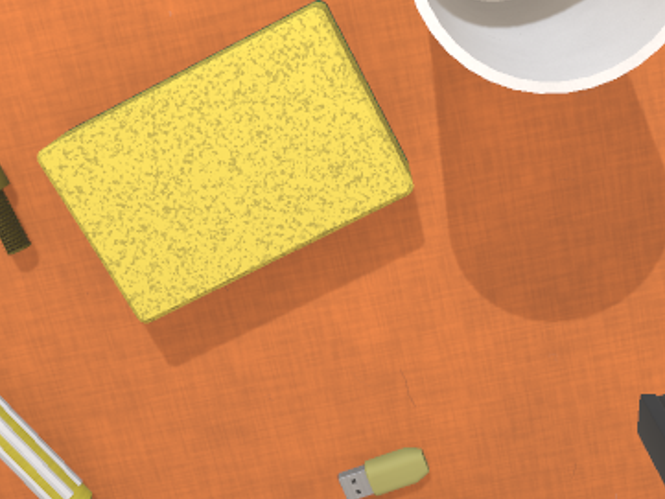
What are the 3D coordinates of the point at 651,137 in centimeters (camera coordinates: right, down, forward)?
(12.2, -4.3, 35.5)

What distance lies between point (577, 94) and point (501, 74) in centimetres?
12.5

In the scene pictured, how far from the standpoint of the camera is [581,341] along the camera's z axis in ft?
1.258

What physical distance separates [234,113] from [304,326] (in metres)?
0.102

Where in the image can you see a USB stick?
(384, 474)

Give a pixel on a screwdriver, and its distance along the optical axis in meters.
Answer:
(52, 481), 0.392 meters

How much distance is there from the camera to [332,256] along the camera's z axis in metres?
0.374

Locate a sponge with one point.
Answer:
(229, 164)

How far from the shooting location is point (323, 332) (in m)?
0.385

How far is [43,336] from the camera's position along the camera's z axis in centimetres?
38.8

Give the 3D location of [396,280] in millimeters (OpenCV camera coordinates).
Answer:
(26, 12, 376)

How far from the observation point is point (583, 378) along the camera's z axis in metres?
0.389

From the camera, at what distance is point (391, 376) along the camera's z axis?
1.281 ft

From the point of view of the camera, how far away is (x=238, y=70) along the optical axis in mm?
315

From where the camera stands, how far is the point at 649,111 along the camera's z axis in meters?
0.351
